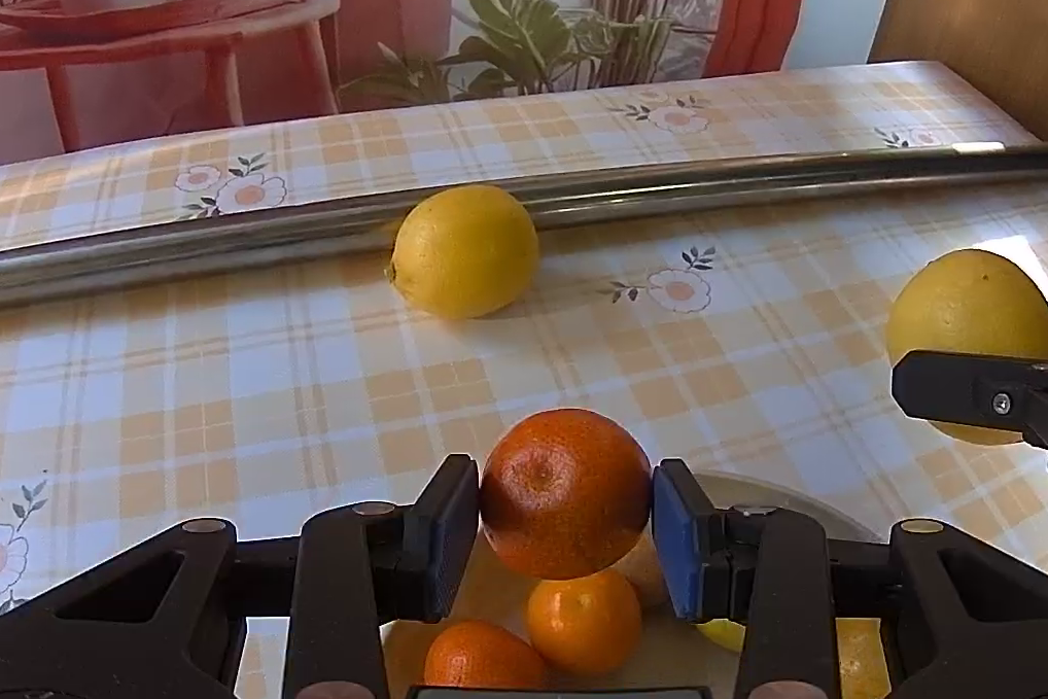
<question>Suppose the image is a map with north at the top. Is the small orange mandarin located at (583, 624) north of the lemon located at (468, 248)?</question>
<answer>no</answer>
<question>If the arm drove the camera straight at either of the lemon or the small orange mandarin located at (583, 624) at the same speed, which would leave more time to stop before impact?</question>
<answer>the lemon</answer>
